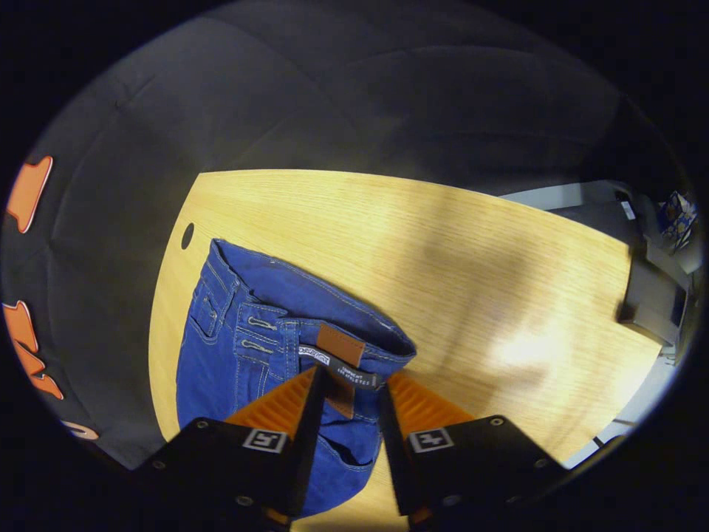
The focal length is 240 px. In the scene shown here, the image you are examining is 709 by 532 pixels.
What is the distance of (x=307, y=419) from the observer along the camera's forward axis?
0.08m

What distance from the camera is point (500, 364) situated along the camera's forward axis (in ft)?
0.34

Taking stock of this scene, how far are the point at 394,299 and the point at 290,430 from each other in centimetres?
10.5

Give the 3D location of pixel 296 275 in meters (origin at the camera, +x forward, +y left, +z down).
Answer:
(0.186, 0.047, 0.008)

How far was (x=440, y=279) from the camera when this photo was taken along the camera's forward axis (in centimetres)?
13.6

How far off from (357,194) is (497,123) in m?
0.63

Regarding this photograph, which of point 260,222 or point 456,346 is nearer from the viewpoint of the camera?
point 456,346

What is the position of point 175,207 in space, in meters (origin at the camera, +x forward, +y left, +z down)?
(0.436, 0.429, -0.165)

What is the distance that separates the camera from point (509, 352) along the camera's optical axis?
10.3cm

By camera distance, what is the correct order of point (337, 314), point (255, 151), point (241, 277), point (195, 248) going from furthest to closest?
point (255, 151) > point (195, 248) > point (241, 277) > point (337, 314)

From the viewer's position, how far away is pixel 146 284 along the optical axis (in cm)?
42.3

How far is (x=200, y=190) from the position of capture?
393 mm

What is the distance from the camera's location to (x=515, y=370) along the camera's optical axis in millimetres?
98

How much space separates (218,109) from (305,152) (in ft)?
0.86

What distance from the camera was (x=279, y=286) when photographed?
190mm

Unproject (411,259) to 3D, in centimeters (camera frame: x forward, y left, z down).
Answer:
(14.8, -3.7, -0.5)

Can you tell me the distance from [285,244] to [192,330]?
212mm

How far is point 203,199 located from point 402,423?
47.4cm

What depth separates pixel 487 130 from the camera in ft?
1.64

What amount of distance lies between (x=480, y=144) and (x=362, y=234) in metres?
0.67

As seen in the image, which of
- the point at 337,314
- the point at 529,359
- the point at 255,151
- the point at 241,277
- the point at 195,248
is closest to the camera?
the point at 529,359

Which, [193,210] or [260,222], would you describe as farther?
[193,210]

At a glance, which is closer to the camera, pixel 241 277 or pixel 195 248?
pixel 241 277
